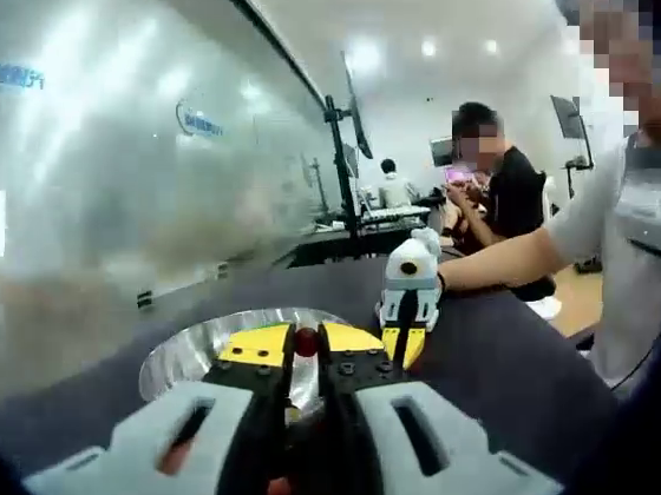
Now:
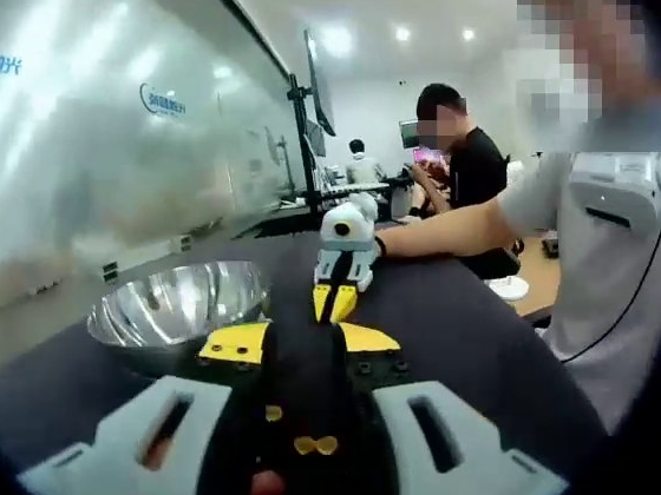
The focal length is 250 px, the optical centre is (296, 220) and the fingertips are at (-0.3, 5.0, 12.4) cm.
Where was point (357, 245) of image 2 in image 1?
[422, 283]
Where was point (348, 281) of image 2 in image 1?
[417, 322]
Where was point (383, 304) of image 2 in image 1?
[446, 342]
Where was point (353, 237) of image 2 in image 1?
[419, 275]
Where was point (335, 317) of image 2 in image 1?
[408, 362]
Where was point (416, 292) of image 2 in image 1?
[477, 328]
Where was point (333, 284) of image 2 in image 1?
[402, 327]
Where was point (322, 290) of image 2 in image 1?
[391, 333]
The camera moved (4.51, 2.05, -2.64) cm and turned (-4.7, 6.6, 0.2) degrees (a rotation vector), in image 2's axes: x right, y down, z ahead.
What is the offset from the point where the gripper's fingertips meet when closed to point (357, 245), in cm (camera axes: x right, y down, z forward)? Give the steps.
Same point in image 1: (422, 283)
Lens distortion: too large to triangulate
Depth by eye ≈ 36.8 cm
Right of the camera ≈ 9.1 cm
Down from the camera ≈ 3.8 cm
Offset = (right, down, depth) - fingertips = (9.1, 3.8, 36.8) - (-0.3, 5.0, 12.4) = (9.4, -1.2, 24.4) cm
Is that point where the fingertips would close? no
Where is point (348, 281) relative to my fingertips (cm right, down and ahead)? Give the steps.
Same point in image 1: (417, 322)
Lens distortion: too large to triangulate
Depth by eye ≈ 33.1 cm
Right of the camera ≈ 7.1 cm
Down from the camera ≈ 8.3 cm
Offset = (right, down, depth) - fingertips = (7.1, 8.3, 33.1) - (-0.3, 5.0, 12.4) = (7.4, 3.3, 20.7) cm
Is that point where the fingertips would close? no
